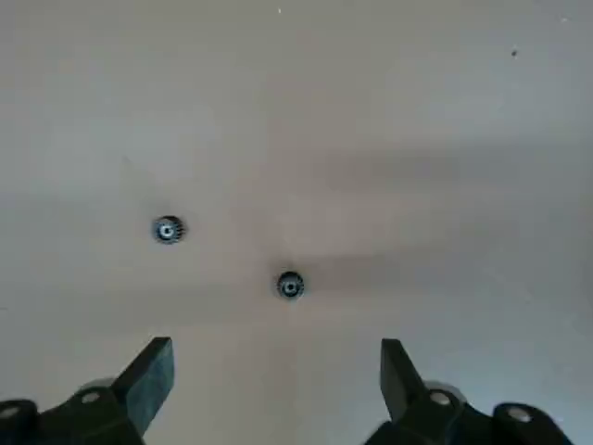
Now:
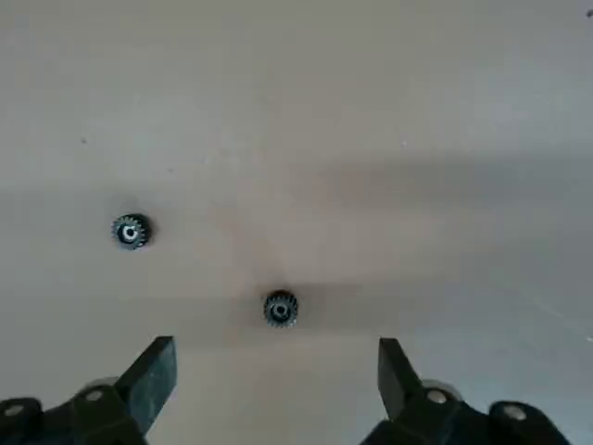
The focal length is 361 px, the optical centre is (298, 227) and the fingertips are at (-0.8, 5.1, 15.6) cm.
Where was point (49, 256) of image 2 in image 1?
[98, 253]
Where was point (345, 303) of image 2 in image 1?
[342, 278]
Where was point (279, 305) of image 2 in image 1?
[289, 283]
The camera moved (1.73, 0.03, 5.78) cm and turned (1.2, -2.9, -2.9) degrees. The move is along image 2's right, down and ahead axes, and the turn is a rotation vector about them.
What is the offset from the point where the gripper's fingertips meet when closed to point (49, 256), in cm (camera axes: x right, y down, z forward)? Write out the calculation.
Match in image 1: (98, 253)
Lens distortion: small
With the camera's turn undone = (98, 253) rotated by (-1.2, 2.9, 2.9) degrees = (120, 250)
Parallax in x = 120 − 49 = 71 px
Pixels from centre = 120 − 298 = -178 px
Depth = (focal length × move right − pixels from centre × move ahead) ÷ parallax = (361 × 1.73 − (-178) × 5.78) ÷ 71 = (624.53 − (-1028.84)) ÷ 71 = 1653.37 ÷ 71 = 23.3 cm
Right of the camera ≈ -16.2 cm
Down from the camera ≈ 1.9 cm
Offset = (right, down, depth) − fingertips = (-16.2, 1.9, 23.3) − (-0.8, 5.1, 15.6) = (-15.4, -3.2, 7.7) cm
Is that point where the fingertips would close? no
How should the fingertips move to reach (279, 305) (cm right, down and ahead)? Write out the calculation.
Match in image 1: (289, 283)
Lens distortion: small
With the camera's turn undone = (289, 283) rotated by (-1.2, 2.9, 2.9) degrees = (304, 291)
Parallax in x = 304 − 279 = 25 px
Pixels from centre = 304 − 298 = 6 px
Depth = (focal length × move right − pixels from centre × move ahead) ÷ parallax = (361 × 1.73 − 6 × 5.78) ÷ 25 = (624.53 − 34.68) ÷ 25 = 589.85 ÷ 25 = 23.6 cm
Right of the camera = (x − centre x) × depth ÷ focal length = (279 − 298) × 23.6 ÷ 361 = -1.2 cm
Down from the camera = (y − centre y) × depth ÷ focal length = (305 − 227) × 23.6 ÷ 361 = 5.1 cm
Offset = (right, down, depth) − fingertips = (-1.2, 5.1, 23.6) − (-0.8, 5.1, 15.6) = (-0.4, 0.0, 8.0) cm
Is that point where the fingertips would close? no
